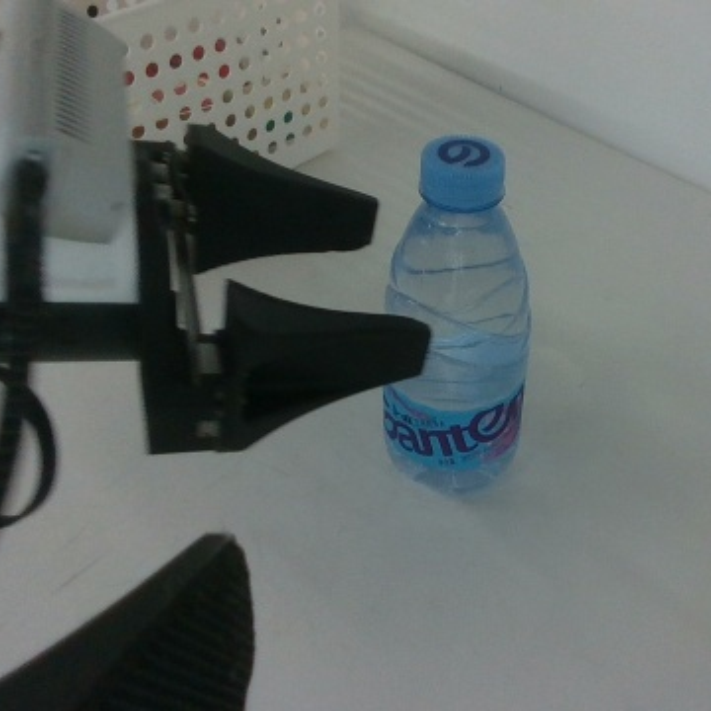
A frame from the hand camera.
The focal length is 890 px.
1. Along the approach direction, how far is the bottle seen at [459, 324] past the fingertips (millimeters)? Return JSON.
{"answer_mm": 225}
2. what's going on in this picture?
a black robot gripper is near a clear plastic water bottle with a blue cap on a white surface, with a white perforated basket in the background.
3. In order to align with the bottle seen at [459, 324], should the arm translate left or right? Return JSON.
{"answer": "left"}
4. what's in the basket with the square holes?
its holes are round, not square
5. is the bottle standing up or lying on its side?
standing upright
